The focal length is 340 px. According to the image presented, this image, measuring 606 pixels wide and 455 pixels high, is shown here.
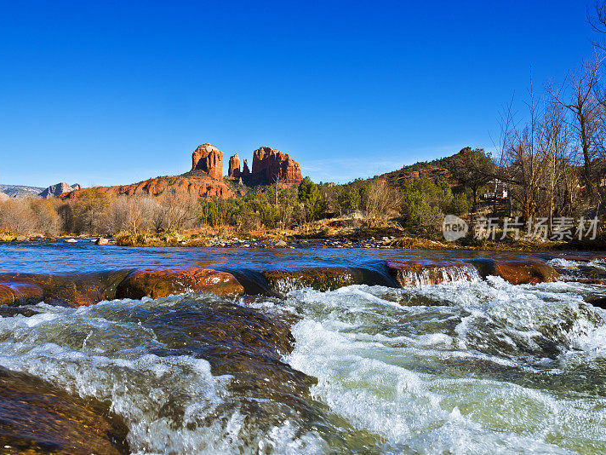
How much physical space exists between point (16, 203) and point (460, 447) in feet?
200

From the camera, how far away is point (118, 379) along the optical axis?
8.01ft

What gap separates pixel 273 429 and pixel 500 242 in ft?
56.1

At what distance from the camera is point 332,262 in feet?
34.2

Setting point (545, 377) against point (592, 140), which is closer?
point (545, 377)

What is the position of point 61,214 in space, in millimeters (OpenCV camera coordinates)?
(-42718, -2309, 58862)

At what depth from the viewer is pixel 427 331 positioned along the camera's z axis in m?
4.70

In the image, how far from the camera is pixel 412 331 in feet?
15.5

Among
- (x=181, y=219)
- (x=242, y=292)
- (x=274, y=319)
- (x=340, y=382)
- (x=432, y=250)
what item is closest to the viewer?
(x=340, y=382)

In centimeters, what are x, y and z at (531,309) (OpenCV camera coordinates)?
(370, 134, 569)

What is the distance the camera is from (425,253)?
47.4ft

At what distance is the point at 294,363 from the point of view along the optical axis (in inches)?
130

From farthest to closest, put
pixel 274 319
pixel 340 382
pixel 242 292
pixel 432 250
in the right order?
pixel 432 250, pixel 242 292, pixel 274 319, pixel 340 382

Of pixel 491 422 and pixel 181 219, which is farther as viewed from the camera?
pixel 181 219

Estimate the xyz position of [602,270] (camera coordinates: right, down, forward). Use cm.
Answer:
(814, 118, 961)

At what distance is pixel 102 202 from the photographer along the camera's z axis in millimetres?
55055

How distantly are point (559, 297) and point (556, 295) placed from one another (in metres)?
0.29

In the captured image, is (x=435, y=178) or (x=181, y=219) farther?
(x=435, y=178)

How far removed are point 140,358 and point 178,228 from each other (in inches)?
1664

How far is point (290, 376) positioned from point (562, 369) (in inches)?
119

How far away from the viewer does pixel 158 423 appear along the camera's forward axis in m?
2.08

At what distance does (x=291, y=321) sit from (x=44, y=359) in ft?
9.27

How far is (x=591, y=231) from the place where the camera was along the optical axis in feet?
50.8
